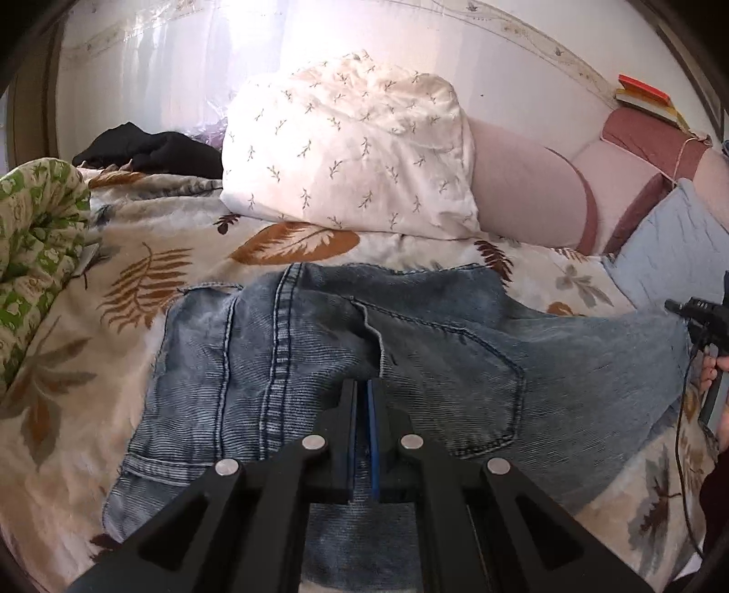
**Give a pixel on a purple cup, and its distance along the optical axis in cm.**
no purple cup in this image

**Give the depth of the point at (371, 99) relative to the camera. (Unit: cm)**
33.0

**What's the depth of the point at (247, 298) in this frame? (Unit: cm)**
16.7

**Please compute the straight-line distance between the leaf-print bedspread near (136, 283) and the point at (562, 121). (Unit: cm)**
107.0

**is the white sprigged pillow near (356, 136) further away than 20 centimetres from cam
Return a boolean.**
true

